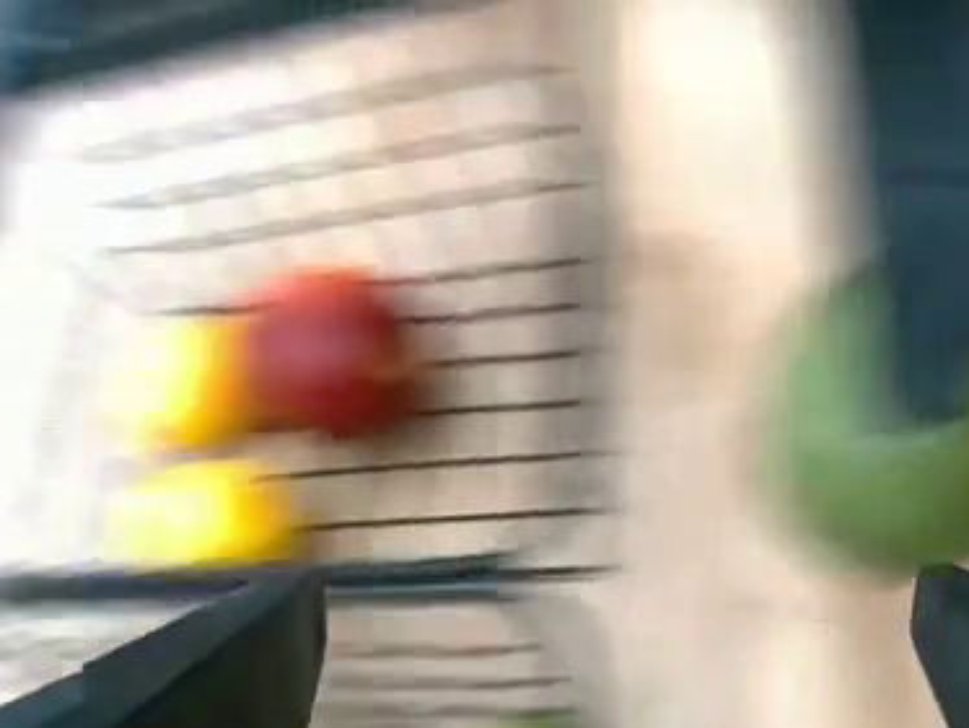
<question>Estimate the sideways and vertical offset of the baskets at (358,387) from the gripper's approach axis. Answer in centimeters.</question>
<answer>8.6 cm to the left / 2.8 cm down</answer>
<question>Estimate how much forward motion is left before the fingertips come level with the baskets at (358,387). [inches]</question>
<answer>~9.2 in</answer>
